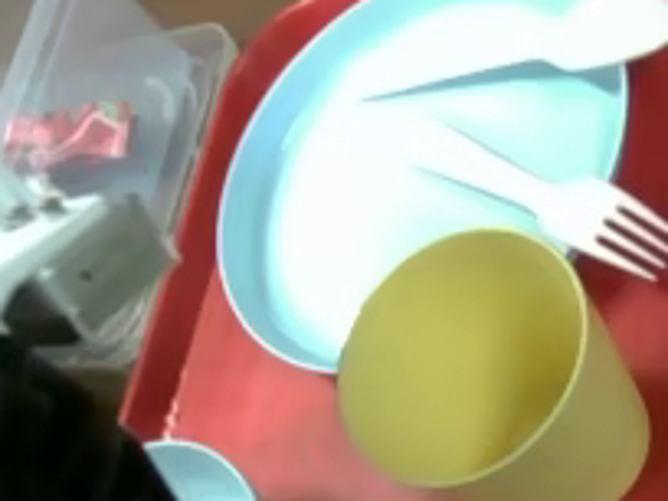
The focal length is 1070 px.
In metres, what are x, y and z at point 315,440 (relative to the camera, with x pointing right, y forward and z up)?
(-0.007, 0.410, -0.074)

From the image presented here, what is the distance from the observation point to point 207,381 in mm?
460

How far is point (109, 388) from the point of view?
0.494m

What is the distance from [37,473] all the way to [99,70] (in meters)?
0.291

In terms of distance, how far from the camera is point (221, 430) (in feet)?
1.451

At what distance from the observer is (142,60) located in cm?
52.9

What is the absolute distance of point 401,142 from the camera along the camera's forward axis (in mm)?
446

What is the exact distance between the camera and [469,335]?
1.054 ft

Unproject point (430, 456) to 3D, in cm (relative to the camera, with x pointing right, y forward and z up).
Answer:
(2.9, 31.0, -6.1)

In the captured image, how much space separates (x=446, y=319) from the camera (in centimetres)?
31.6

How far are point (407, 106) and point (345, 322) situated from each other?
9.9cm

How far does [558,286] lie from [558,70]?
14.4 cm

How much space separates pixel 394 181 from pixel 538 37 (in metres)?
0.081

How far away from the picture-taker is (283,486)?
41.0 cm

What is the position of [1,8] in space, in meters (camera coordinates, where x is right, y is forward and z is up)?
(-0.171, 0.579, 0.124)

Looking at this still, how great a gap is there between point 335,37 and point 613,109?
5.77 inches

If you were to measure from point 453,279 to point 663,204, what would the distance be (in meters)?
0.102

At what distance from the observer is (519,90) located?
427 millimetres
